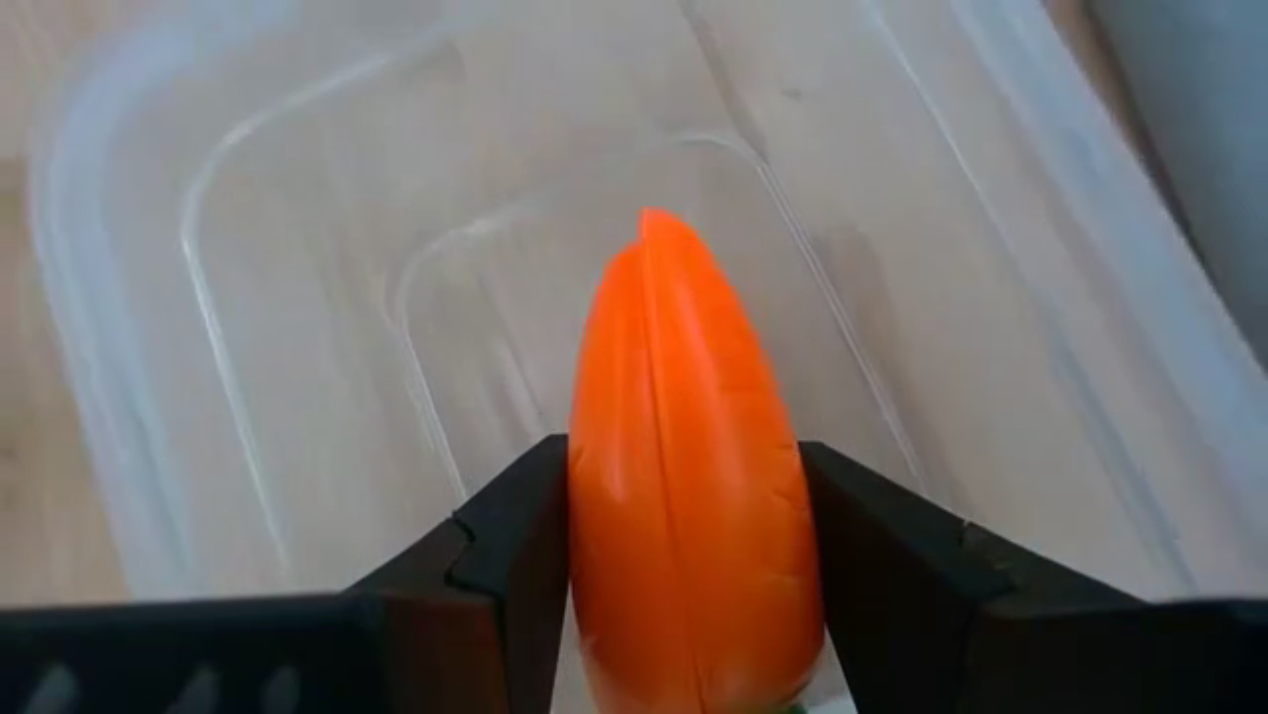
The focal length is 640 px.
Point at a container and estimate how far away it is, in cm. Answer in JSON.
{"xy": [349, 179], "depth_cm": 13.7}
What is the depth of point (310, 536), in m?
0.128
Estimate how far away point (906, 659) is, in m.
0.072
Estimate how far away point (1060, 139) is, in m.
0.125
